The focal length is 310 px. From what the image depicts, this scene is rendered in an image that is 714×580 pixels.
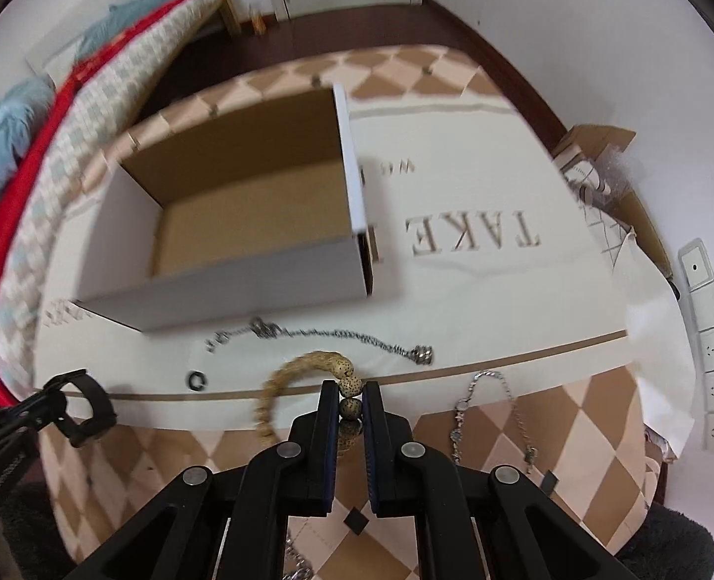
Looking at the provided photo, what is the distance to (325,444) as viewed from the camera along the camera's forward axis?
0.076m

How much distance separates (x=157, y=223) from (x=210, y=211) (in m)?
0.056

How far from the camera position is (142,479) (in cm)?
15.1

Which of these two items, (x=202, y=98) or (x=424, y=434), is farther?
(x=202, y=98)

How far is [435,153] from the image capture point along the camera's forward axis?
22.1 centimetres

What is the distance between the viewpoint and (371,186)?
0.214 meters

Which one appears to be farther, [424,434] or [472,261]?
[472,261]

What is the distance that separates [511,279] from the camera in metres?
0.181

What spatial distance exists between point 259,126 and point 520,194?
7.73 inches

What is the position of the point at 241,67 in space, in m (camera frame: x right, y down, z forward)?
(-0.544, -1.091, 1.116)

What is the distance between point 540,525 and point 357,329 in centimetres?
14.4

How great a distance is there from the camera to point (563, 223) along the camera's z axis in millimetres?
192

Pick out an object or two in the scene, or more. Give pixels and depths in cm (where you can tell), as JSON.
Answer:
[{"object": "silver bracelet", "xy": [491, 411]}, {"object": "thin silver chain", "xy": [332, 334]}, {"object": "small dark ring", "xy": [197, 380]}, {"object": "open white cardboard box", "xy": [233, 222], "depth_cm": 21.3}, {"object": "tan bead bracelet", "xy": [297, 371]}]

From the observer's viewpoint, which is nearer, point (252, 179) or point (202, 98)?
point (252, 179)

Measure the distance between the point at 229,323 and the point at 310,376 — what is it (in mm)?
65

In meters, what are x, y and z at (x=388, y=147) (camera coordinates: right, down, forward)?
(0.026, -0.115, 0.227)

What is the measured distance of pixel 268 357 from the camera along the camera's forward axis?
0.177m

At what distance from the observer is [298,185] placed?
0.218 meters
